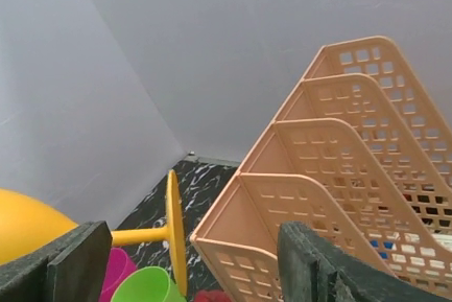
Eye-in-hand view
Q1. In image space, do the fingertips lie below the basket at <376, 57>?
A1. yes

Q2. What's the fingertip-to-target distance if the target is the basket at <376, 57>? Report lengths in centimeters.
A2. 43.2 cm

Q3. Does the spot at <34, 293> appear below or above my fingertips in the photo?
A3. below

